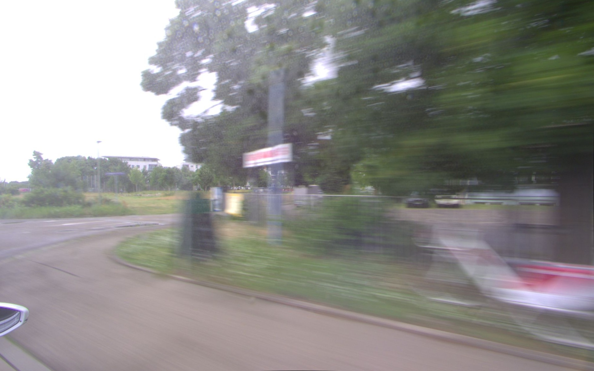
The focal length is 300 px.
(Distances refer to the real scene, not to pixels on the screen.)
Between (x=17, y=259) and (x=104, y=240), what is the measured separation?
257cm

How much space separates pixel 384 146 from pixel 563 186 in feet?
7.83

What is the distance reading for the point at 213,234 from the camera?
507cm

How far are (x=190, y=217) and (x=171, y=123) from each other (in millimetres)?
7824

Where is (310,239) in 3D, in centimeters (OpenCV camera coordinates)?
(25, 89, 585)

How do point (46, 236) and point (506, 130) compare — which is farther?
point (46, 236)

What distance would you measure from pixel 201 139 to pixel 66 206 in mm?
14141

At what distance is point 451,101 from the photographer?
3.14m

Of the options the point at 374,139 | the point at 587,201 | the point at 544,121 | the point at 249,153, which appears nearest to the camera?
the point at 544,121

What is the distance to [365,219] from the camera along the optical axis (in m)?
6.49

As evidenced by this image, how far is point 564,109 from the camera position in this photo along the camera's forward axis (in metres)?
2.46

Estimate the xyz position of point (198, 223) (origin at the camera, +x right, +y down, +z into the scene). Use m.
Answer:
(-1.61, 0.50, 4.96)

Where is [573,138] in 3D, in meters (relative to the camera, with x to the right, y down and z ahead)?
(2.72, -0.49, 2.99)

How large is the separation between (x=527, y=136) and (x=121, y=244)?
27.8 ft

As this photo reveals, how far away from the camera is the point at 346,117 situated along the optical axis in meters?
5.99

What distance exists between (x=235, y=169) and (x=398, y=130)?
7784 mm

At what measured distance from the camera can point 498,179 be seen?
4102mm

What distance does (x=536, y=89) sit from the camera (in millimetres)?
2617

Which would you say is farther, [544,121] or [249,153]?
[249,153]

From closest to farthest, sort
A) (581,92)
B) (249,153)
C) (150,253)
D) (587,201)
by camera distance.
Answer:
(581,92) → (587,201) → (150,253) → (249,153)

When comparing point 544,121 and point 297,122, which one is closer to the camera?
point 544,121

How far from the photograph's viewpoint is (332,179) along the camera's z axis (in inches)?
922

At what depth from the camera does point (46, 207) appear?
67.1 feet
